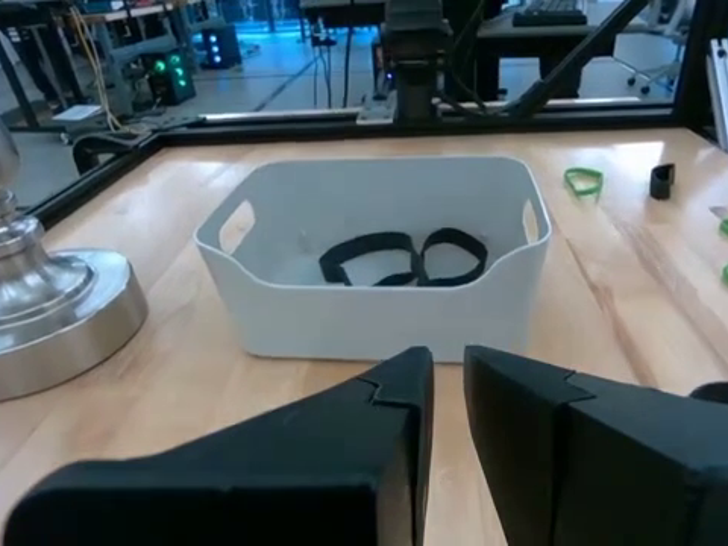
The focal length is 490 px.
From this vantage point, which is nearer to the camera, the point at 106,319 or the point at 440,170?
the point at 106,319

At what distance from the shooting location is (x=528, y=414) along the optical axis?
0.235 feet

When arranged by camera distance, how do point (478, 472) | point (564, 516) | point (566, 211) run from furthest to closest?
point (566, 211)
point (478, 472)
point (564, 516)

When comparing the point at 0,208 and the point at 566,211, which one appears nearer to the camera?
the point at 0,208

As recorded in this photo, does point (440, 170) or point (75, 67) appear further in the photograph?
point (75, 67)

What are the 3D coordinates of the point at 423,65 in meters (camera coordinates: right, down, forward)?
(0.079, -0.269, 0.636)

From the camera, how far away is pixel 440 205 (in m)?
0.37

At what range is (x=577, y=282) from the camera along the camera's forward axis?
344 mm

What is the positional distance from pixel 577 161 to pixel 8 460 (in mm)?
558

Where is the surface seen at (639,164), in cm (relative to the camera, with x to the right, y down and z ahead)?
(30.4, -12.0, 52.1)

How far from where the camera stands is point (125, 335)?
333 millimetres

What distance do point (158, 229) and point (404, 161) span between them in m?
0.26

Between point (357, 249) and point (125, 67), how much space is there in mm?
4153

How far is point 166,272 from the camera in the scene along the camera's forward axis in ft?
1.35

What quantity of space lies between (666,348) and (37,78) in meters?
4.49

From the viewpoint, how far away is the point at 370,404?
67 millimetres

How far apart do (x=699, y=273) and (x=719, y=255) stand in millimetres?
36

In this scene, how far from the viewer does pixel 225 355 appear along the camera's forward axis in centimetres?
31.4

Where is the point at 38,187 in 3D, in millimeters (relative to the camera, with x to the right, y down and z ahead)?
(-1876, -496, 2956)

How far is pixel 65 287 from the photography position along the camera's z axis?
12.73 inches

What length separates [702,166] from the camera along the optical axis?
0.51 meters

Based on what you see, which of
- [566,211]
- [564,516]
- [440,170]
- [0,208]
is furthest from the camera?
[566,211]

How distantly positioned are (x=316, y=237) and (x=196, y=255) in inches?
4.43
